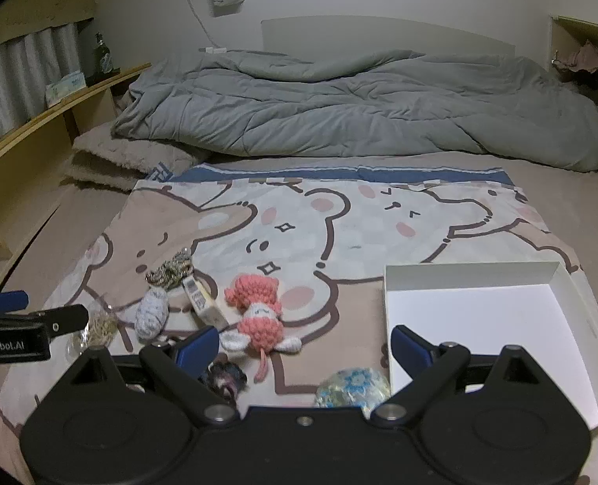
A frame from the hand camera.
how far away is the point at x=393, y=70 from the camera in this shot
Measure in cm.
91.2cm.
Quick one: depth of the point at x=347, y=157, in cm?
77.1cm.
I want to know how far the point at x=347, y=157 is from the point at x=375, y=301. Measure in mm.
488mm.
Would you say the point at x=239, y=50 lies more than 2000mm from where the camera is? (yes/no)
No.
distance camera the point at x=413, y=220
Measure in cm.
53.0cm.
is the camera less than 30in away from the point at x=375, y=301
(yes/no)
Yes.
